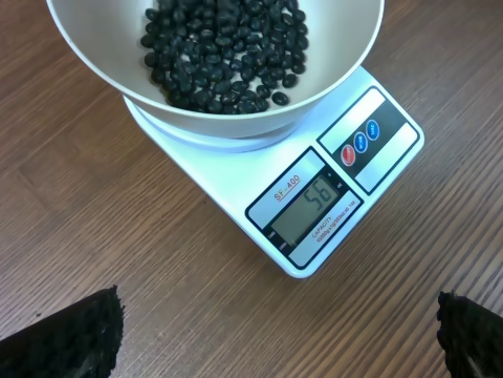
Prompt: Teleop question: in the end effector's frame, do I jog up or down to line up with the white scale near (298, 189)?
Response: Move the gripper down.

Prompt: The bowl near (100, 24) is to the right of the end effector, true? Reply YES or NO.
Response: NO

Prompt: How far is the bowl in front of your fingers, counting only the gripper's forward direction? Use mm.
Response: It's 141 millimetres.

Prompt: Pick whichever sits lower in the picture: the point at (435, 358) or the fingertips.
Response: In the picture, the point at (435, 358) appears lower than the fingertips.

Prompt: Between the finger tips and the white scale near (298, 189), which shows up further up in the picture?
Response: In the picture, the white scale near (298, 189) appears further up.

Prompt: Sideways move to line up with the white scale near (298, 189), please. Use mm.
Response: 7 millimetres to the right, approximately.

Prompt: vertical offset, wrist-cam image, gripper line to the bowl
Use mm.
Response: That's 72 millimetres up, gripper frame.

